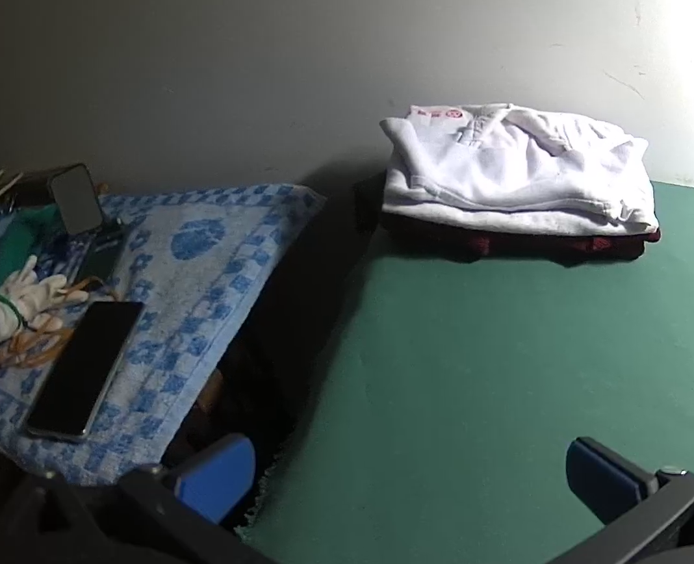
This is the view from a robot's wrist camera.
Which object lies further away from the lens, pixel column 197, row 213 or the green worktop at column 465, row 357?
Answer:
pixel column 197, row 213
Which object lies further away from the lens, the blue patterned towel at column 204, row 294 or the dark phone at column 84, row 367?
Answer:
blue patterned towel
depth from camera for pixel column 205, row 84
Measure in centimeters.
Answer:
63.8
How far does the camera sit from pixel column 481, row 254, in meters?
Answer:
0.455
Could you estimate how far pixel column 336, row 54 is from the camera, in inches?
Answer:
22.6
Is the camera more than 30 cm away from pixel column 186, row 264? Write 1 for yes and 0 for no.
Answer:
1
